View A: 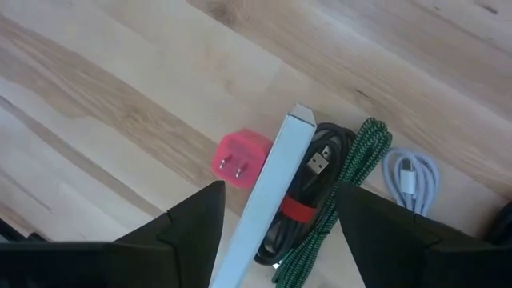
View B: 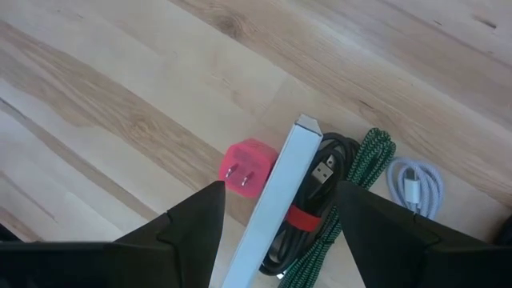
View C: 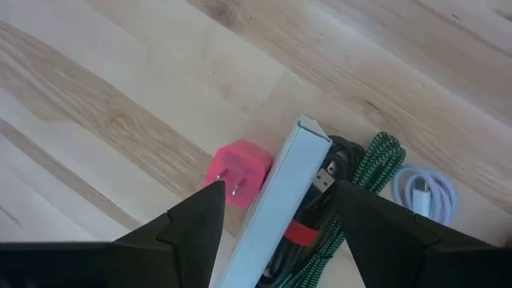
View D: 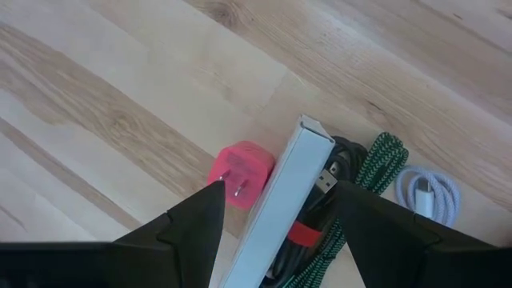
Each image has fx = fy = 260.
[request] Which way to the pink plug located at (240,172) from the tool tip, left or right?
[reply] left
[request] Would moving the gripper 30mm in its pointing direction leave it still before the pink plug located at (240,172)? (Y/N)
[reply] Y
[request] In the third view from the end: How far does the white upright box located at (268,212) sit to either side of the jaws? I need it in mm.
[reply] 5mm to the left
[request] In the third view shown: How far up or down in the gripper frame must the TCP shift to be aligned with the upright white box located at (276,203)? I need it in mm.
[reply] 5mm down
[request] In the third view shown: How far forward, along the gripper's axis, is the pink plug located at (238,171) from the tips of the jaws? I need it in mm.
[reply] about 48mm
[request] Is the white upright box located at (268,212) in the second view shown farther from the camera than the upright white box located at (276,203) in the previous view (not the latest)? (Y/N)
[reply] Y
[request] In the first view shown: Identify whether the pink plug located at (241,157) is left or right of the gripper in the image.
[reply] left
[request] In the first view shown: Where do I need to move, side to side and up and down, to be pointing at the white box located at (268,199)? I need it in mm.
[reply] 5mm to the left and 16mm down
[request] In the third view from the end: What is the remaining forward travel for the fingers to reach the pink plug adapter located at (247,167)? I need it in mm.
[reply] about 70mm
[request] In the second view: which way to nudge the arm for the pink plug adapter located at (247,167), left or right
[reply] left
